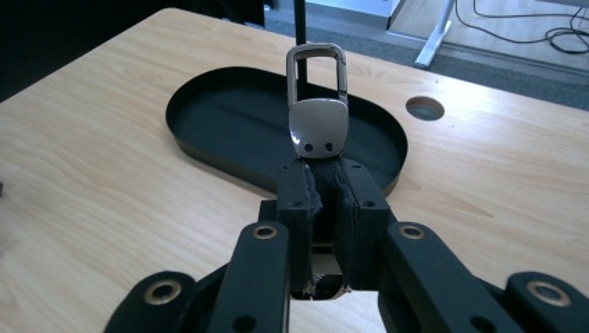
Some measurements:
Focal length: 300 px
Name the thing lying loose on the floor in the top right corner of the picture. A black cable
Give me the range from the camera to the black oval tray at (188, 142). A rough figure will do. 34 centimetres
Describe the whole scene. A black gripper holds a shiny silver metal clip above a light wooden table. A dark oval tray sits on the table behind it, near a round hole in the tabletop. Grey flooring and a loose black cable are visible in the background.
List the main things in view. Gripper, silver metal clip, dark oval tray, wooden table, black cable, table leg
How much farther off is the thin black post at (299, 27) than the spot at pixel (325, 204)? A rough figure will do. 22 centimetres
